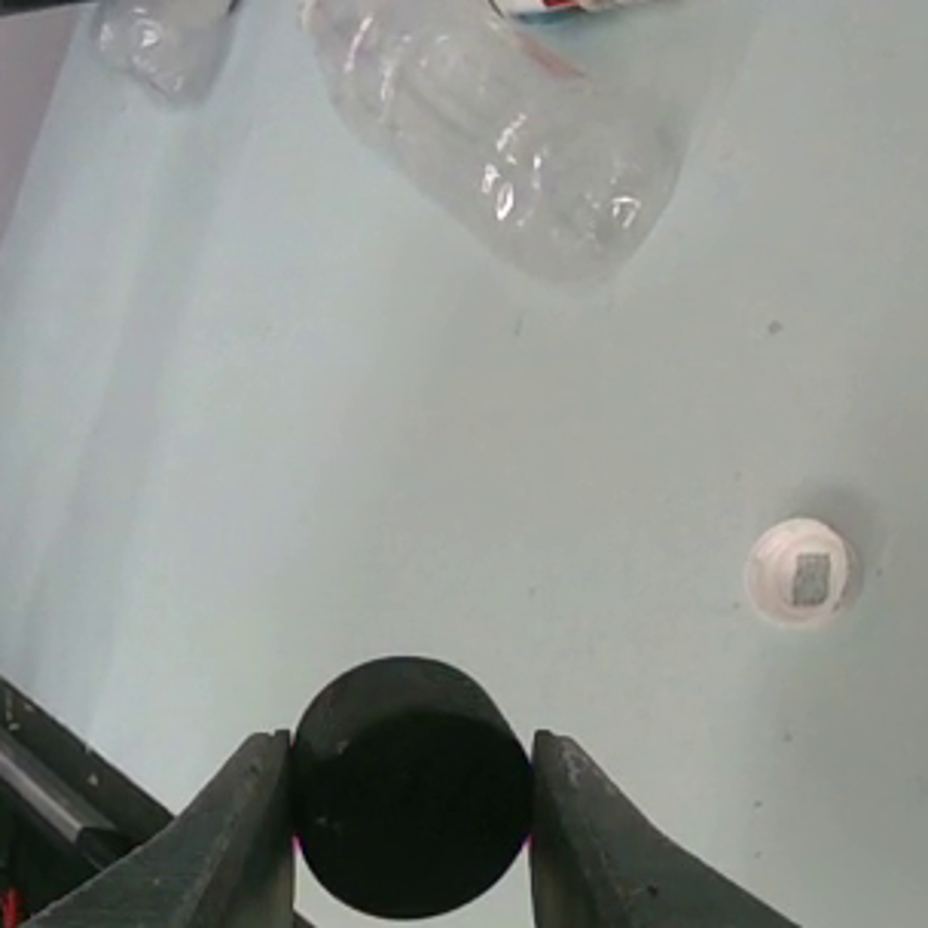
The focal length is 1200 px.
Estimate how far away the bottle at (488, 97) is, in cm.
45.2
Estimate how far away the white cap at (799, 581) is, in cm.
33.6
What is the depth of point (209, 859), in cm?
9.9
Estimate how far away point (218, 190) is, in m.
0.599
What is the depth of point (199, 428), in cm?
56.8
